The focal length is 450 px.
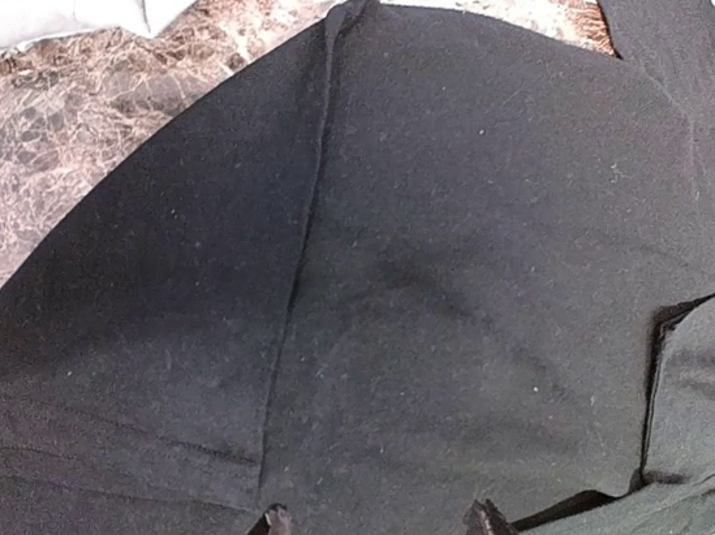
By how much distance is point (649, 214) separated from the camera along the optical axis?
0.791 feet

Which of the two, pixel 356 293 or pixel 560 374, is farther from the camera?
pixel 560 374

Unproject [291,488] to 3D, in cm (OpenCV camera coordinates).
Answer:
(-3.0, 9.8, 18.1)

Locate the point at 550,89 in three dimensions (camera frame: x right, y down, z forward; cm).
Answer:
(10.6, -10.0, 21.9)

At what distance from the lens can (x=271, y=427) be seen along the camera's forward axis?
17.9cm

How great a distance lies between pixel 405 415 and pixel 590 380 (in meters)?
0.116

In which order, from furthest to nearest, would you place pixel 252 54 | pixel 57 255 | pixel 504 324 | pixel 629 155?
1. pixel 629 155
2. pixel 504 324
3. pixel 252 54
4. pixel 57 255

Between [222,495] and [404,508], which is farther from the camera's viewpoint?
[404,508]

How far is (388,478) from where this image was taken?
193 mm

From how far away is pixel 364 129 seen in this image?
190 mm

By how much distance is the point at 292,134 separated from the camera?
0.180 m

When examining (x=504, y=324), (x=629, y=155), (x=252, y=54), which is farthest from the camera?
(x=629, y=155)

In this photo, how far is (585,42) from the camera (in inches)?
9.01

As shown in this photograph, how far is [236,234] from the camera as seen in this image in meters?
0.175

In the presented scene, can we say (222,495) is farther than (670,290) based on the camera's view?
No

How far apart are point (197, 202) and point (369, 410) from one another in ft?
0.378

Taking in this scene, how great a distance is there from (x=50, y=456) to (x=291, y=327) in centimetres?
12.6

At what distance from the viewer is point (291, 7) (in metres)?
0.181

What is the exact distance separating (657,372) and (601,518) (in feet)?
0.340

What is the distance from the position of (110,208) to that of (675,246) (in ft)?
1.072

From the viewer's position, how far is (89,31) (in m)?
0.156

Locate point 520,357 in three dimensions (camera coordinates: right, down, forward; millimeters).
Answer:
(82, 45, 212)

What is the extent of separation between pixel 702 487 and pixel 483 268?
0.309 meters
